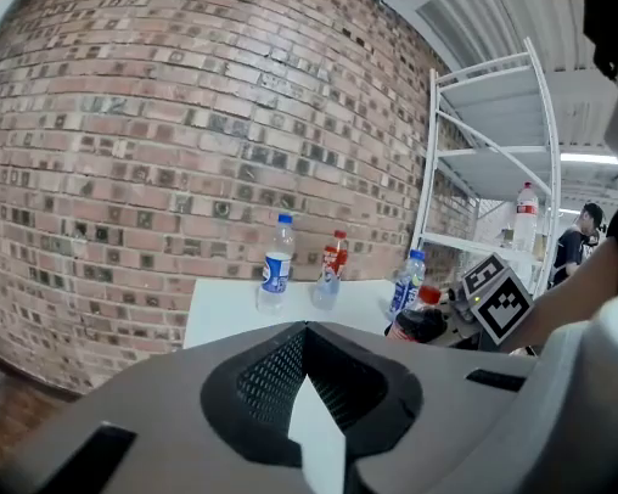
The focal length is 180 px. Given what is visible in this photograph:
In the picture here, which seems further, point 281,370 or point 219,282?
point 219,282

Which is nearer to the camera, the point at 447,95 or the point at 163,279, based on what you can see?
the point at 163,279

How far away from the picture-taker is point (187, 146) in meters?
0.40

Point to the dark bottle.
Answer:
[417, 318]

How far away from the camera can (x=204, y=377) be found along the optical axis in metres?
0.05

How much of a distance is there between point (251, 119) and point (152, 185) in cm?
34.1

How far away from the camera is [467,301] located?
0.631 feet

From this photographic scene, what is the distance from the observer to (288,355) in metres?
0.09

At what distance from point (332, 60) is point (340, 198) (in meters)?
0.56

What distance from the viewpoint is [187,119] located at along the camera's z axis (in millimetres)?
381

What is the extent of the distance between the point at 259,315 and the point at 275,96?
63.7 cm

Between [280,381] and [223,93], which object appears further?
[223,93]

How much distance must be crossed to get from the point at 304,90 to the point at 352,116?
8.30 inches

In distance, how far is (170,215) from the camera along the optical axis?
43.5 cm

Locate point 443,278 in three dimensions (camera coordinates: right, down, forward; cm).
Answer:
(104.3, 26.5, 125.8)

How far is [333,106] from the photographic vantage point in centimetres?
55.2

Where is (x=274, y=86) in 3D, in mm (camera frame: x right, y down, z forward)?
(-111, -505, 451)

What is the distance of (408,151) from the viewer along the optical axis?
76.8 centimetres
